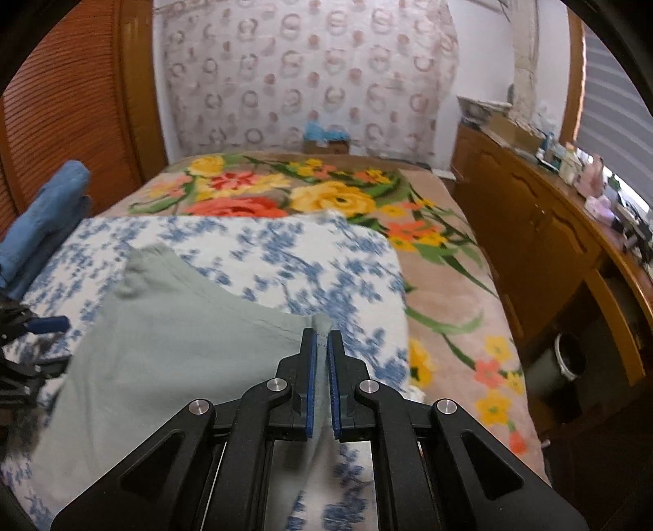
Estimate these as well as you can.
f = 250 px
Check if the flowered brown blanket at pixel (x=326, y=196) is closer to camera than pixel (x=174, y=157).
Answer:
Yes.
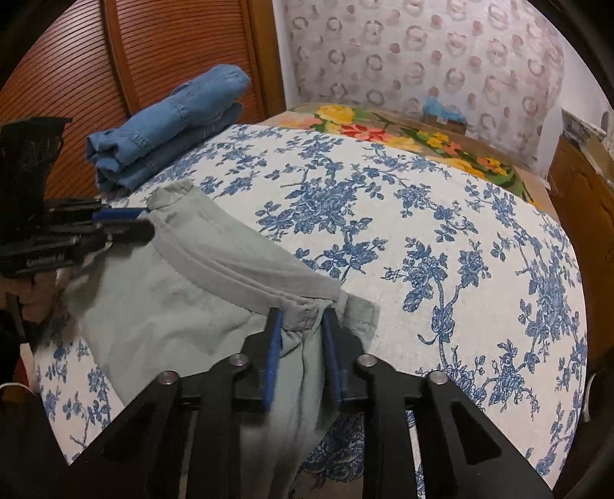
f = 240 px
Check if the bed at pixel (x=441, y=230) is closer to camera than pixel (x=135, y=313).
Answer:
No.
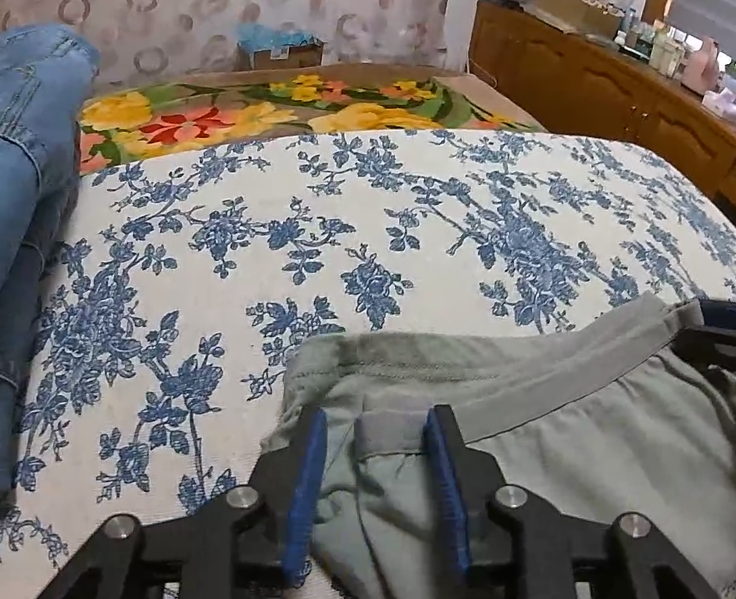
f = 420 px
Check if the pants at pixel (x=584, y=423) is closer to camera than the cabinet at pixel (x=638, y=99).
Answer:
Yes.
